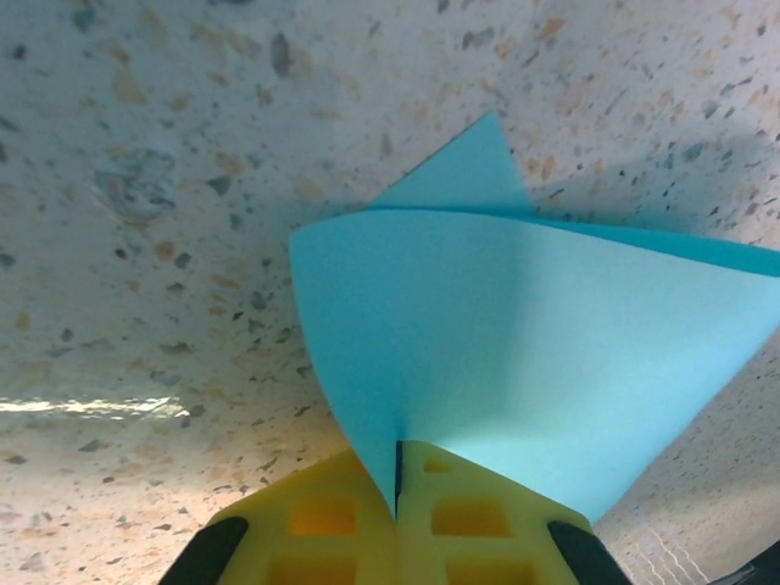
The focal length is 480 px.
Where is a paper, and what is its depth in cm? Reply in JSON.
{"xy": [551, 352], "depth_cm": 8.9}
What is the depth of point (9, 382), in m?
0.06
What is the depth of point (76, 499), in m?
0.07
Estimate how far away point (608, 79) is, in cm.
6.3
